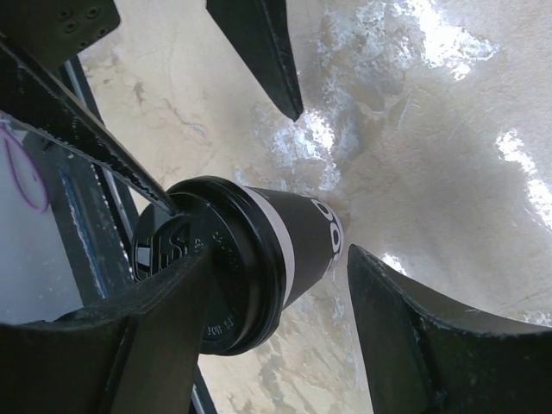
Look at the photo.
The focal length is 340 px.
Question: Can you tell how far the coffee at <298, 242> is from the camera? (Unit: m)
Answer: 0.172 m

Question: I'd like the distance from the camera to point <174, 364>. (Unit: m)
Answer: 0.098 m

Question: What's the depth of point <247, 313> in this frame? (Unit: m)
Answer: 0.144 m

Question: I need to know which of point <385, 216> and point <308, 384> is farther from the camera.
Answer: point <308, 384>

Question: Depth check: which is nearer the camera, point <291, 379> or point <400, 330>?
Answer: point <400, 330>

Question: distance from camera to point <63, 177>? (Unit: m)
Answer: 0.429 m

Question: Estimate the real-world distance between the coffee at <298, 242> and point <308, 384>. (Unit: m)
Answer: 0.161 m

